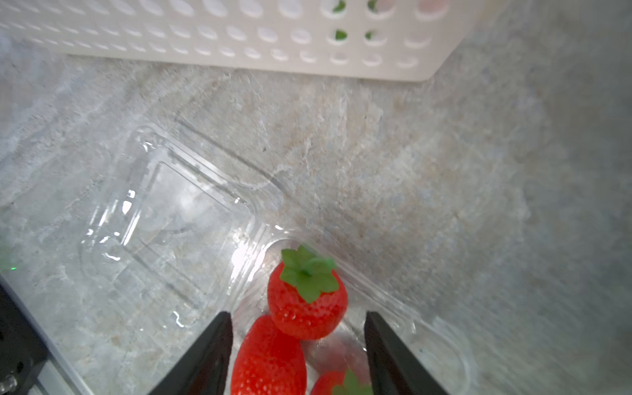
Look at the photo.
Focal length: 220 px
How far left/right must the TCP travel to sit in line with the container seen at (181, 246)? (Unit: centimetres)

Roughly 8.4 cm to the left.

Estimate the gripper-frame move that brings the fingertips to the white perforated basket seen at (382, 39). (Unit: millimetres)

It's 31 mm to the right, 101 mm up and 40 mm forward.

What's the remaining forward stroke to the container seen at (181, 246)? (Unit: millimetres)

The container seen at (181, 246) is 60 mm ahead.

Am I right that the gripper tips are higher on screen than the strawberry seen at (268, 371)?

Yes.

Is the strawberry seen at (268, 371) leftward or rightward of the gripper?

The strawberry seen at (268, 371)? left.

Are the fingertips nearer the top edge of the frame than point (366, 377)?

Yes.

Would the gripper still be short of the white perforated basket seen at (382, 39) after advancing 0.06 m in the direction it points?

No

